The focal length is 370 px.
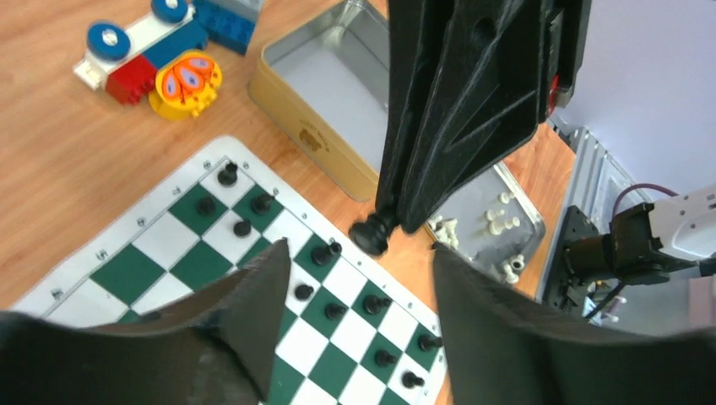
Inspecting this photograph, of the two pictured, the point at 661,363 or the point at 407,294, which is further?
the point at 407,294

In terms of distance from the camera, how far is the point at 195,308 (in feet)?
0.262

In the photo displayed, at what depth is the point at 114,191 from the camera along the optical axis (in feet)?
0.965

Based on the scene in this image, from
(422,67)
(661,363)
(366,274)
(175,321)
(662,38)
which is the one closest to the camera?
(661,363)

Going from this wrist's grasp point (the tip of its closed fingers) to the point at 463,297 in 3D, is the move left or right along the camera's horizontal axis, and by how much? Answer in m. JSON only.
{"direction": "right", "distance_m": 0.030}

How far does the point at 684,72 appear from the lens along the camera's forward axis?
0.576m

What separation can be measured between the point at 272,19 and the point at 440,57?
357 mm

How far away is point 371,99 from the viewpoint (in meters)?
0.463

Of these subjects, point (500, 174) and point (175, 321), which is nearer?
point (175, 321)

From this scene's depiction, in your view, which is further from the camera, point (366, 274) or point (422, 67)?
point (366, 274)

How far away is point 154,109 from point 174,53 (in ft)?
0.172

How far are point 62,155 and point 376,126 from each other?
1.009ft

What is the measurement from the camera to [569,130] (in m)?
0.722

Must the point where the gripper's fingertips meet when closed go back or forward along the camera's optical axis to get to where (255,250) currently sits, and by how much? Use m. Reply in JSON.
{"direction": "forward", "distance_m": 0.184}

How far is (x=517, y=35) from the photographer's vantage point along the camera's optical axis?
0.136 metres

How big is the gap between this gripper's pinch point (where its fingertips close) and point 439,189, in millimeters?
42

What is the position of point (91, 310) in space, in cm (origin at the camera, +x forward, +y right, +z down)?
(26.2, -19.8, 7.6)

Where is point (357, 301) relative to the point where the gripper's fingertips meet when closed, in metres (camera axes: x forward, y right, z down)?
(0.216, -0.006, 0.078)

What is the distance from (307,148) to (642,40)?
0.571m

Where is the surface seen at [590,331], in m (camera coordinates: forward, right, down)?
(0.065, 0.041, 0.022)

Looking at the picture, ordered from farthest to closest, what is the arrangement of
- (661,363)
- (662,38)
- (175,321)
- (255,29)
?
(662,38) → (255,29) → (175,321) → (661,363)

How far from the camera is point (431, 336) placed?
1.276 ft

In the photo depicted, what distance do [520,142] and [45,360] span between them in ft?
0.563

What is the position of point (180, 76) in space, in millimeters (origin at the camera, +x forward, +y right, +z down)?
(313, -159, -112)

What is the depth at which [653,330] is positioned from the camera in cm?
59.9

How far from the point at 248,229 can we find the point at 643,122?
2.350 ft

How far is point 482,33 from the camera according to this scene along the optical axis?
0.125 m
